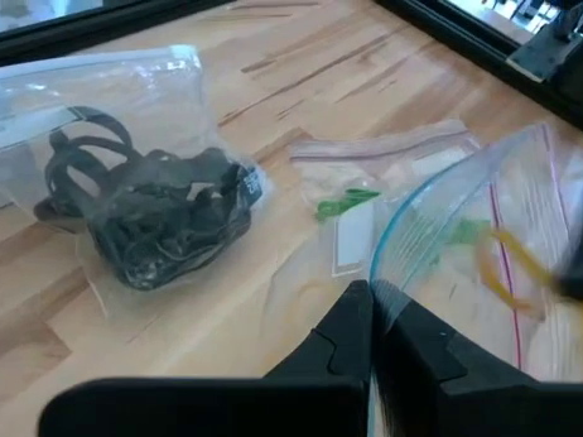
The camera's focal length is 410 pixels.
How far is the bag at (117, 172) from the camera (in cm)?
24.0
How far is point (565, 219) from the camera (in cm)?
38.1
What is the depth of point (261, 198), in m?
0.313
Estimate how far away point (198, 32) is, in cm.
41.9
